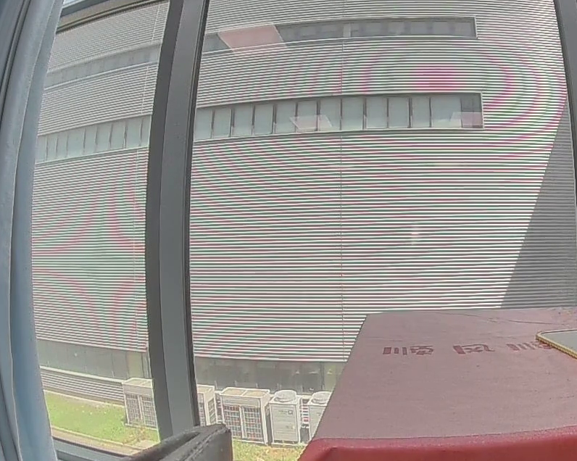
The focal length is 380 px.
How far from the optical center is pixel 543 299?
1.05 meters

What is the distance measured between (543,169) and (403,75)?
0.59m

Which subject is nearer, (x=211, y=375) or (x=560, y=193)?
(x=560, y=193)

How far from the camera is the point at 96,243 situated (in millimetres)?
1514

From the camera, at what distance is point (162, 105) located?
4.296ft

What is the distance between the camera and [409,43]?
1.23 meters

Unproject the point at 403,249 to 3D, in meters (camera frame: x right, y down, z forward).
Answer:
(0.375, 0.063, 1.204)

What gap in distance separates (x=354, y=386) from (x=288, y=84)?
1213 millimetres

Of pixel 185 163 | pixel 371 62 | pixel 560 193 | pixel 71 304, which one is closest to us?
pixel 560 193

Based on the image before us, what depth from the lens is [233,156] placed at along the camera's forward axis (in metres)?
1.39

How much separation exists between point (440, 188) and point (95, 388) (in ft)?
5.22

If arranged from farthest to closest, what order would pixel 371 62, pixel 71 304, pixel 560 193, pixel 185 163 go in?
pixel 71 304
pixel 185 163
pixel 371 62
pixel 560 193

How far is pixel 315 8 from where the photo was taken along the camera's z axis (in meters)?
1.33

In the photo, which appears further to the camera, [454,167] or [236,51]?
[236,51]

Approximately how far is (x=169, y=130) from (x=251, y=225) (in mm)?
437

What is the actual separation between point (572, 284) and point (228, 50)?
153.2 cm

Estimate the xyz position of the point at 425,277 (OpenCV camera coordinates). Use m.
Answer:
(0.444, 0.157, 1.179)

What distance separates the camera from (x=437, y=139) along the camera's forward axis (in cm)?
118.8

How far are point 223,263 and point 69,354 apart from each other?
854mm

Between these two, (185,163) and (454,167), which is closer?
(454,167)

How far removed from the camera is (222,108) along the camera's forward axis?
1.42m

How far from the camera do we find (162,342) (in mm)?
1258

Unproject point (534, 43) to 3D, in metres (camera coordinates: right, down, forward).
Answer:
(0.853, -0.712, 1.100)
